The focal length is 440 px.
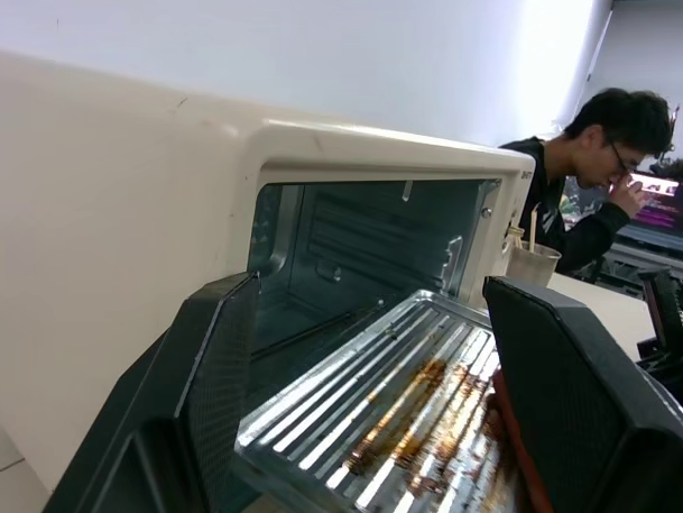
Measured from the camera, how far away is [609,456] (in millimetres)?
61

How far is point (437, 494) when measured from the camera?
193 millimetres

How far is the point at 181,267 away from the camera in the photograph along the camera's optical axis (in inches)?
4.78

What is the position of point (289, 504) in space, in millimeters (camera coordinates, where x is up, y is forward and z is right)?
(-106, 186, -22)

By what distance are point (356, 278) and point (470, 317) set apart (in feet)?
0.424

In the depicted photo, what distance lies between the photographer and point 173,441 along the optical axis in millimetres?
60

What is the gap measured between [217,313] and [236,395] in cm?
1.7

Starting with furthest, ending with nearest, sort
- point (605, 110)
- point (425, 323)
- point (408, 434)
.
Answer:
point (605, 110), point (425, 323), point (408, 434)

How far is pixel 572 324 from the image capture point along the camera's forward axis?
0.073 meters

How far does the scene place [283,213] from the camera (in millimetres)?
460

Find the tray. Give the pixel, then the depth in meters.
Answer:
(397, 405), 0.240 meters

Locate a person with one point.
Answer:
(594, 180)

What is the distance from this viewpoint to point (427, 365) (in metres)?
0.286

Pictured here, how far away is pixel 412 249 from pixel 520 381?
349mm

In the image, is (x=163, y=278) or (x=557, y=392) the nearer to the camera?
(x=557, y=392)

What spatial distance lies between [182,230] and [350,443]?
0.646ft

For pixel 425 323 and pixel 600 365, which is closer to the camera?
pixel 600 365

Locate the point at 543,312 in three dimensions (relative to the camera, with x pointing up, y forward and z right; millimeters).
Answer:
(-10, 78, 36)

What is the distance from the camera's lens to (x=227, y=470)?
0.076 meters
